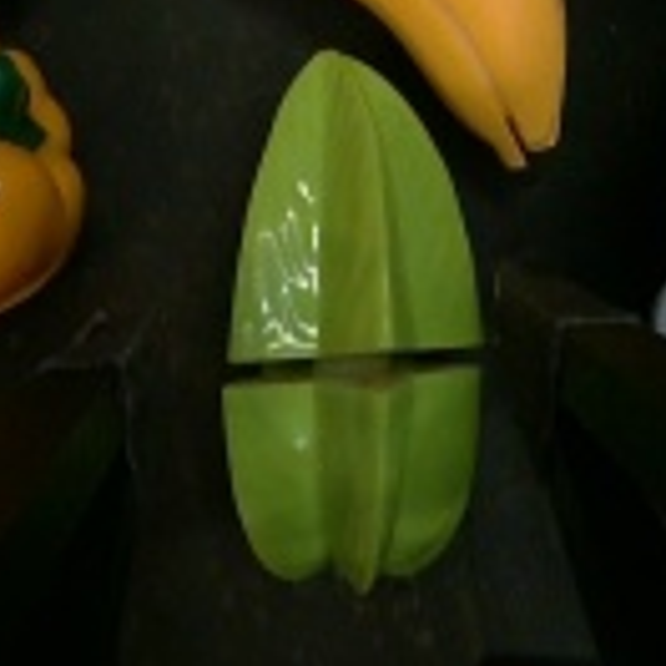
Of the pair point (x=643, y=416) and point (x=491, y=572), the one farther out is point (x=491, y=572).
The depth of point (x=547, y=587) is 7 inches.
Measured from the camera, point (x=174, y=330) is 7 inches away.
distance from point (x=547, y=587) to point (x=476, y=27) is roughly 4 inches
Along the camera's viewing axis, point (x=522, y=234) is 7 inches out.
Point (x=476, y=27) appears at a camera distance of 6 inches.
